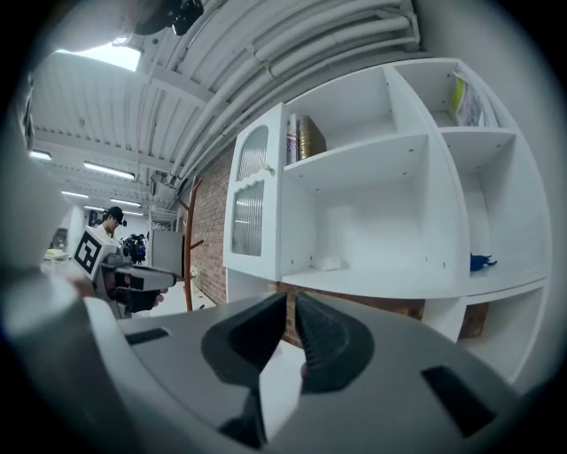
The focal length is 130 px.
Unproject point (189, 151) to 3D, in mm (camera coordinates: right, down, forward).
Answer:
(-1500, -1140, 1618)

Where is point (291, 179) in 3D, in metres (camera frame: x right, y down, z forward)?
(0.015, -0.148, 0.415)

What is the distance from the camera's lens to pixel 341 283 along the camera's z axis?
273 millimetres

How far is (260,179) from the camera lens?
41.8 centimetres

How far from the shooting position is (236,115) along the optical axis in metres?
1.110

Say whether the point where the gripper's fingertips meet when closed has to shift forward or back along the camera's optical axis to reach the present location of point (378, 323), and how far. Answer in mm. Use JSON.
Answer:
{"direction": "back", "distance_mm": 57}

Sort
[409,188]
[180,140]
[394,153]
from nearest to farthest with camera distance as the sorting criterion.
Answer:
[394,153] < [409,188] < [180,140]

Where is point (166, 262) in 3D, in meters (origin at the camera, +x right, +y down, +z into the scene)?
(-1.989, 0.616, 1.728)

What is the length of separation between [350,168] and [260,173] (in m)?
0.284

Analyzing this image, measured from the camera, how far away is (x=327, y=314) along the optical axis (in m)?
0.068

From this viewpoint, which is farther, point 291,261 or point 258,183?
point 258,183

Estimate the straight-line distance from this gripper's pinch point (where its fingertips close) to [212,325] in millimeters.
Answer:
64

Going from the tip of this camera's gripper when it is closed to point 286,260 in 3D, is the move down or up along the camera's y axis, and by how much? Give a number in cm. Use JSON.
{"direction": "down", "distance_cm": 4.5}

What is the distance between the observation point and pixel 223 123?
109.0cm

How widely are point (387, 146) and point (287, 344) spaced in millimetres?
908

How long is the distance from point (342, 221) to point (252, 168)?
1.294ft

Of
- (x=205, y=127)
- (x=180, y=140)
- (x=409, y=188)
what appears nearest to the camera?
(x=409, y=188)

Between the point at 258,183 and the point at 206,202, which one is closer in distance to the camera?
the point at 258,183

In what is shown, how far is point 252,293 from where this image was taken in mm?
594

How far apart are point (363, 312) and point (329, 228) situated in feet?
1.558

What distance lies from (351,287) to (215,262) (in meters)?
1.319

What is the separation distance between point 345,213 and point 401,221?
20.3 centimetres

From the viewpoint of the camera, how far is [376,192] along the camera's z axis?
42.2cm

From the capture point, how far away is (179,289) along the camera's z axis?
1.293 metres

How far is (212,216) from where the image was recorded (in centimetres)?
138.9

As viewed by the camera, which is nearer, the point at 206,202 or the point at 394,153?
the point at 394,153

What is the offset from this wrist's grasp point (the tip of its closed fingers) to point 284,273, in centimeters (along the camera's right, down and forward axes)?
(0.0, 8.0, 25.2)
